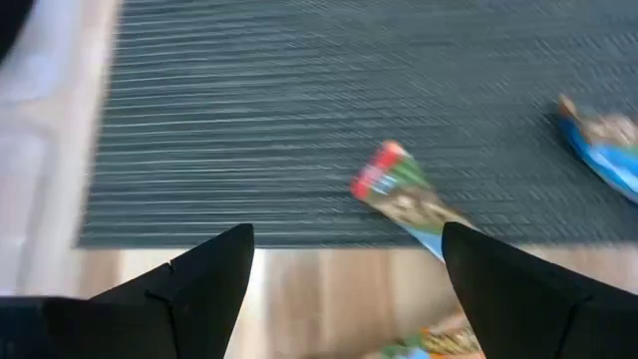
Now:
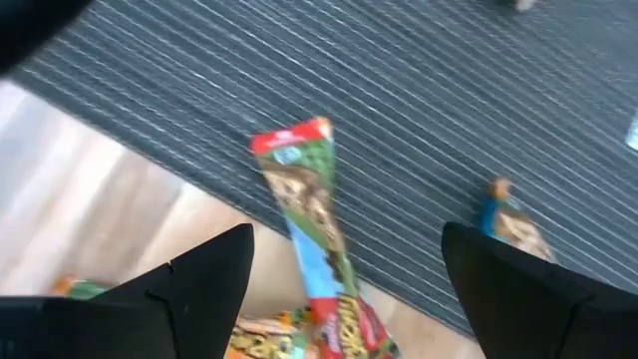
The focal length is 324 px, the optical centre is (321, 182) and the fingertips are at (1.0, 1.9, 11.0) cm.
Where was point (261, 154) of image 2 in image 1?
[365, 195]
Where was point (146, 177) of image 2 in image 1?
[289, 262]
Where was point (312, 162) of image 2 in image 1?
[406, 178]
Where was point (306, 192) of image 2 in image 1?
[417, 203]
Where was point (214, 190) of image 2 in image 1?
[345, 244]
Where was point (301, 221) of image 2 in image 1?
[429, 227]
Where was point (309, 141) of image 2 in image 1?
[395, 165]
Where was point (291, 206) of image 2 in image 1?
[413, 221]
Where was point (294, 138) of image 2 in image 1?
[380, 168]
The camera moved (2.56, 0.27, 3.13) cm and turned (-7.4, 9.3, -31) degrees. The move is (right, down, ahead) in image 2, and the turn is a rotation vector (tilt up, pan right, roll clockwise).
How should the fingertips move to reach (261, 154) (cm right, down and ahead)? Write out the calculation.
Match in image 1: (365, 195)
Lens distortion: small
Without the rotation = (365, 195) rotated by (7.4, -9.3, 31) degrees = (313, 162)
Shift in x = 313 - 261 = 52 px
Pixels from centre = 313 - 321 = -8 px
Depth = (focal length * move right - pixels from centre * move ahead) / shift = (324 * 2.56 - (-8) * 3.13) / 52 = (829.44 - (-25.04)) / 52 = 854.48 / 52 = 16.4 cm
Right of the camera = (x - centre x) * depth / focal length = (261 - 321) * 16.4 / 324 = -3.0 cm
Down from the camera = (y - centre y) * depth / focal length = (154 - 182) * 16.4 / 324 = -1.4 cm
From the fingertips = (right, down, depth) - fingertips = (-3.0, -1.4, 16.4) - (1.0, 1.9, 11.0) = (-4.0, -3.3, 5.4) cm
If I closed now, would that point be between the fingertips? no
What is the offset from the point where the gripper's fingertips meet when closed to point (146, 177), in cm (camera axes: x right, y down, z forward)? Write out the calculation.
Match in image 1: (289, 262)
Lens distortion: small
Without the rotation = (289, 262) rotated by (7.4, -9.3, 31) degrees = (211, 181)
Shift in x = 211 - 146 = 65 px
Pixels from centre = 211 - 321 = -110 px
Depth = (focal length * move right - pixels from centre * move ahead) / shift = (324 * 2.56 - (-110) * 3.13) / 65 = (829.44 - (-344.3)) / 65 = 1173.74 / 65 = 18.1 cm
Right of the camera = (x - centre x) * depth / focal length = (146 - 321) * 18.1 / 324 = -9.8 cm
Down from the camera = (y - centre y) * depth / focal length = (177 - 182) * 18.1 / 324 = -0.3 cm
From the fingertips = (right, down, depth) - fingertips = (-9.8, -0.3, 18.1) - (1.0, 1.9, 11.0) = (-10.8, -2.2, 7.1) cm
If I closed now, would that point be between the fingertips? no
